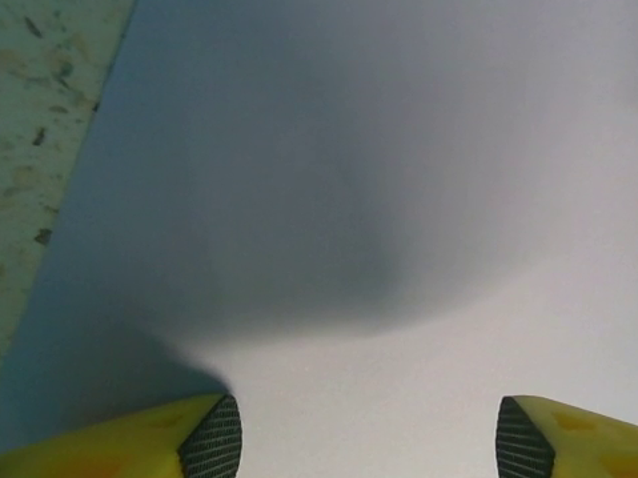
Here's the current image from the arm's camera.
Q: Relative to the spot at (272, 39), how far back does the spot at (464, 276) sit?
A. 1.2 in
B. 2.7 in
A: A
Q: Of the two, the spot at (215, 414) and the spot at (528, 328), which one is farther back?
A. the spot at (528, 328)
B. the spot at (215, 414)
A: A
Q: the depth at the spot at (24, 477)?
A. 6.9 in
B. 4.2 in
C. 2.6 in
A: C
